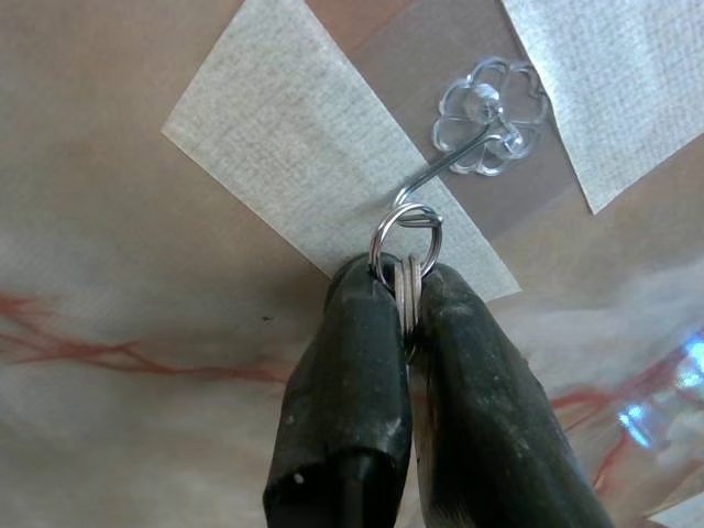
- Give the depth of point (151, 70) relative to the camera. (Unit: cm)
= 7.3
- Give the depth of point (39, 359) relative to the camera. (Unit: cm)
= 10.6
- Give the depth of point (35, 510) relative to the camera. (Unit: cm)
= 14.3
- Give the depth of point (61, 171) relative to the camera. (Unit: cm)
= 8.0
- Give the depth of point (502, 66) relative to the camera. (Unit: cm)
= 8.3
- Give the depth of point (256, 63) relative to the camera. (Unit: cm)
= 7.5
